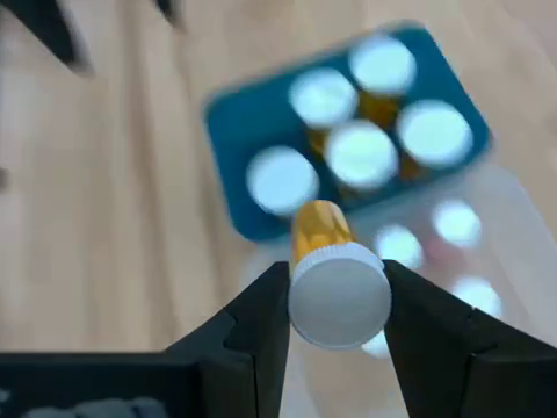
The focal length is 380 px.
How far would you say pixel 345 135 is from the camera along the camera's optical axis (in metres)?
0.260

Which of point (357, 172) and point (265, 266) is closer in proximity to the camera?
point (357, 172)

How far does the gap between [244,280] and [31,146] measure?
281 mm

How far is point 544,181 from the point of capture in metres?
0.287

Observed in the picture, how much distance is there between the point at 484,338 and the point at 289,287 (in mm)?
43

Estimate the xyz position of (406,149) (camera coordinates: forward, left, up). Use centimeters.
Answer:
(24.8, -8.6, 4.0)

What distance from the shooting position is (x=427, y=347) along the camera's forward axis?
0.235 feet

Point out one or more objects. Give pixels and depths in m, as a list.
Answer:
- amber medicine bottle (332, 279): 0.088 m

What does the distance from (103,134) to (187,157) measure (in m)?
0.102

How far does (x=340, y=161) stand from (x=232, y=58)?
8.20 inches

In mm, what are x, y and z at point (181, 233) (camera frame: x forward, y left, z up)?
(336, 85, -22)

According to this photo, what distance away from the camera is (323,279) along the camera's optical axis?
0.290 ft

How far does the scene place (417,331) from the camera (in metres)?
0.076

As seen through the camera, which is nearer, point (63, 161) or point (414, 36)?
point (414, 36)

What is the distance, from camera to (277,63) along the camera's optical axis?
0.381 metres

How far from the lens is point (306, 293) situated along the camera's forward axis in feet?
0.293

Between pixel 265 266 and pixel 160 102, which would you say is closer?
pixel 265 266

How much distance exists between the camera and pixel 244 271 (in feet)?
1.025
